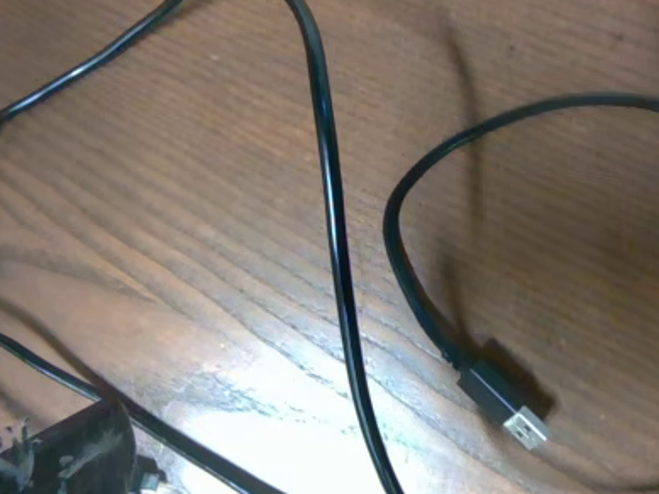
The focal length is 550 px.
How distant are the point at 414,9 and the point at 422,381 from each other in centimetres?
14.0

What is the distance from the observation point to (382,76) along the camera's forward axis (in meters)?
0.209

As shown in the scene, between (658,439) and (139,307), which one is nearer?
(658,439)

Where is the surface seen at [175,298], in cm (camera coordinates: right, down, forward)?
(-5.9, 2.0, 22.3)

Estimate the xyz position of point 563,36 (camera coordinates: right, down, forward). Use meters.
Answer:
(0.085, -0.077, 0.192)

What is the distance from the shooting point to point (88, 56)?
24.5 centimetres

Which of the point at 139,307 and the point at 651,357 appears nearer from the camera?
the point at 651,357

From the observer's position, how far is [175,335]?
222mm

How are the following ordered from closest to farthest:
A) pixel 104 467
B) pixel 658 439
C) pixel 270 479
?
pixel 104 467, pixel 658 439, pixel 270 479

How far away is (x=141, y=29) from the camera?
0.781 feet

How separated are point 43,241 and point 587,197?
0.217 meters

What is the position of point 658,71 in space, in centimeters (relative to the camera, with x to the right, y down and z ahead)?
(11.6, -6.2, 18.2)

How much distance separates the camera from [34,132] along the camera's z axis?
9.78 inches

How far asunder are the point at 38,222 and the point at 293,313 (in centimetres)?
11.8

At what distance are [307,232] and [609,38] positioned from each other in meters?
0.131

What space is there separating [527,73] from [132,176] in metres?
0.160

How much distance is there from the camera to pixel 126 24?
0.242 meters

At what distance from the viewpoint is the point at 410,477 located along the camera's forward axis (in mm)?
192

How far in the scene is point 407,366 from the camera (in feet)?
0.643

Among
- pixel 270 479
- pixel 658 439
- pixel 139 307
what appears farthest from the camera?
pixel 139 307

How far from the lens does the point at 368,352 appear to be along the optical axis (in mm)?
200

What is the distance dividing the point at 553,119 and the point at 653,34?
46 millimetres
